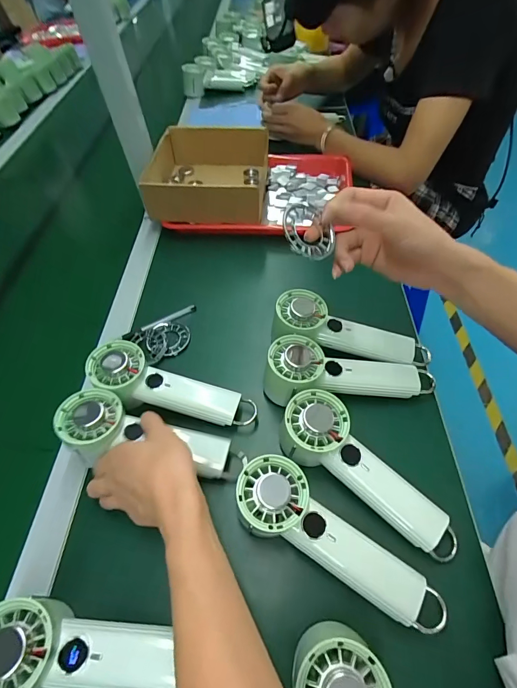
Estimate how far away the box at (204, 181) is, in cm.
67.2
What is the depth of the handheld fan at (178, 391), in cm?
41.7
